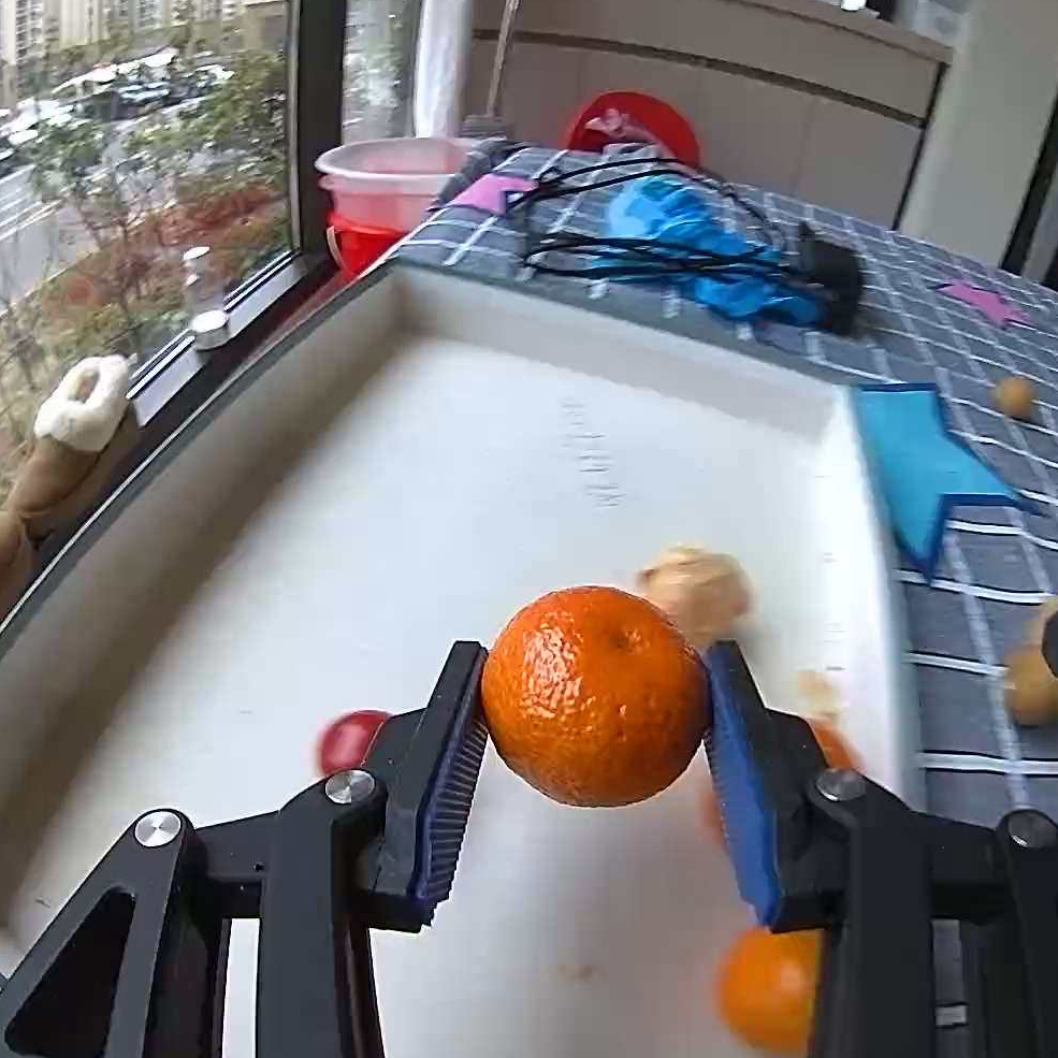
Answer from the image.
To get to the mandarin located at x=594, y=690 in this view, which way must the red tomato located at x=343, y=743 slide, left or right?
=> Right.
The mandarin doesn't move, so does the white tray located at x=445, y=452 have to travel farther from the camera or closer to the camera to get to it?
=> Closer.
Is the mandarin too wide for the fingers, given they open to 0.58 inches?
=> Yes.
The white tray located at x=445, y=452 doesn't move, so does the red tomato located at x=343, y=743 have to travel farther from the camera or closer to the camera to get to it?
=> Farther.
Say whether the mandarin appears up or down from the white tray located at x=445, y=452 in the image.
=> Down.
